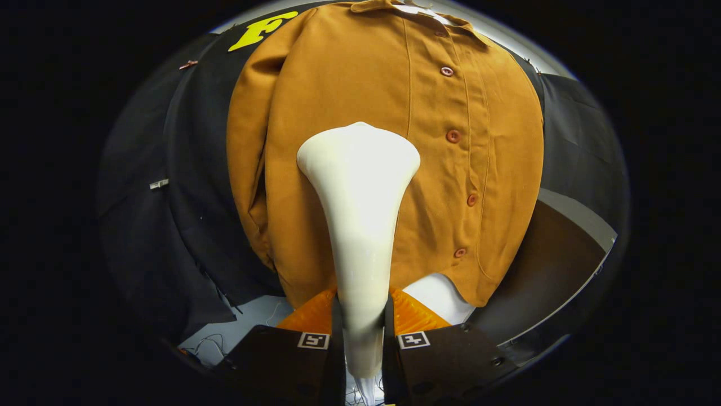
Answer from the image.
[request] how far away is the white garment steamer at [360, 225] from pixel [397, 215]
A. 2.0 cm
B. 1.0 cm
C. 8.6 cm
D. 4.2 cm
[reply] C
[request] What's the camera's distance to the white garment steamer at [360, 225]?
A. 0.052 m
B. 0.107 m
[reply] B
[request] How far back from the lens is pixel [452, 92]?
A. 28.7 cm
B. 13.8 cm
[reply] B
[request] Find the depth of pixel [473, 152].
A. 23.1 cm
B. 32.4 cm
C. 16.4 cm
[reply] C
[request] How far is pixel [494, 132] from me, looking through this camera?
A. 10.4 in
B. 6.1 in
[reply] B
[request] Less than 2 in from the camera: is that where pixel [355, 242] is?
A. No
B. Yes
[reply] A
